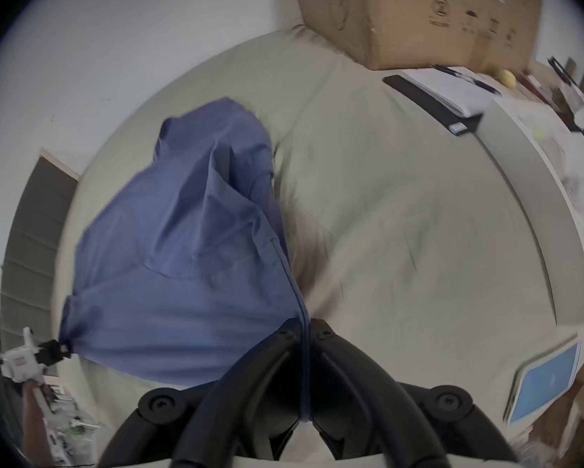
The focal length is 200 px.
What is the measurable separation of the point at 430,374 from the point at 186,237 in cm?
29.0

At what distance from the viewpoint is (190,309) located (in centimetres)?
19.8

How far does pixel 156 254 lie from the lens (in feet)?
0.768

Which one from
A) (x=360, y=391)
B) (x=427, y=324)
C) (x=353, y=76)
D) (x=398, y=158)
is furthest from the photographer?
(x=353, y=76)

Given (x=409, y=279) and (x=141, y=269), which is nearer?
(x=409, y=279)

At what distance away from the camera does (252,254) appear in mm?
197

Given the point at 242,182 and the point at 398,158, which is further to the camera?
the point at 242,182

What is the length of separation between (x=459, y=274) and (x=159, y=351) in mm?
340

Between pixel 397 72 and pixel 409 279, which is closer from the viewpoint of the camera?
pixel 409 279

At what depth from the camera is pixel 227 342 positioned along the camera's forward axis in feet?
0.586

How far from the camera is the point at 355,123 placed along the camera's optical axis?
0.718ft

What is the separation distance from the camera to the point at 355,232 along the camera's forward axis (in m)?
0.175

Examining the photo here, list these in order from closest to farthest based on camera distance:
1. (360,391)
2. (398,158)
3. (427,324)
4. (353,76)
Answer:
(360,391)
(427,324)
(398,158)
(353,76)

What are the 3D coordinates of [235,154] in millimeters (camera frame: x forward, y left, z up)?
(239, 72, 101)

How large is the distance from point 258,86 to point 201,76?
35.0cm

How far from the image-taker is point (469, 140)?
0.169 metres

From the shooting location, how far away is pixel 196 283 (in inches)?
8.02

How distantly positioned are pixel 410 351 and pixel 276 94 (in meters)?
0.387

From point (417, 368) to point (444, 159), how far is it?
0.214 m

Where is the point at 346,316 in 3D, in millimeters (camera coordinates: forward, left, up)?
(154, -45, -68)

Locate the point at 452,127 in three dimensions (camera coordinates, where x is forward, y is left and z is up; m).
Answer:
(0.177, -0.201, 0.138)

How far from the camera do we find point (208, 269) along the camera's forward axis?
0.203 metres

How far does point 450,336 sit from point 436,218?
10.9 cm
